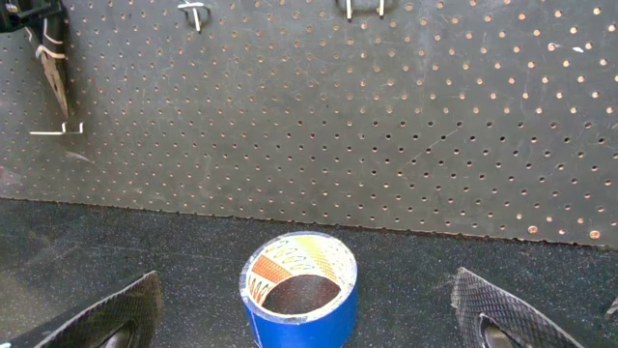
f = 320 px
The axial distance from the jaws to the tape roll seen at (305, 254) is 142 millimeters.
